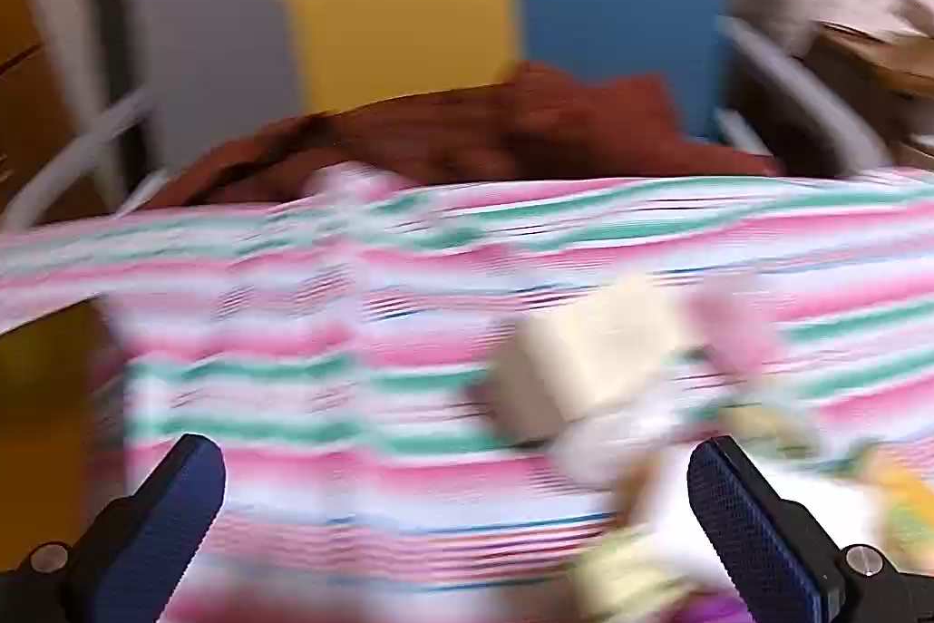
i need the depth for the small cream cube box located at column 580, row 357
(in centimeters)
23.9 centimeters
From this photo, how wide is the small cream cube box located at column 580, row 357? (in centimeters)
5.2 centimeters
